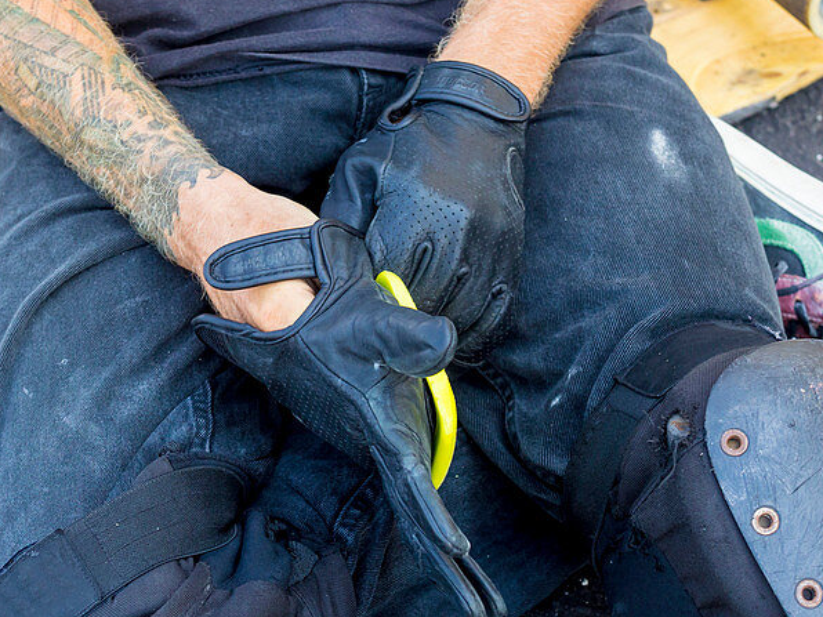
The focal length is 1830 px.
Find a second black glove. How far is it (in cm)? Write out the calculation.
Location: (443, 195)
Opposite edges: (434, 64), (461, 359)
Apparent size = √((461 − 434)² + (359 − 64)²) = 296 px
Actual size ≈ 13.5 cm
Depth = focal length × actual size / apparent size = 1830 × 13.5 / 296 = 83.5 cm
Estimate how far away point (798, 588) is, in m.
0.749
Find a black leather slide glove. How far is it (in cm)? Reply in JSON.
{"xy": [354, 381], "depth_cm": 75.9}
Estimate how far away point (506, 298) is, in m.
0.845
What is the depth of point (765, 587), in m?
0.757
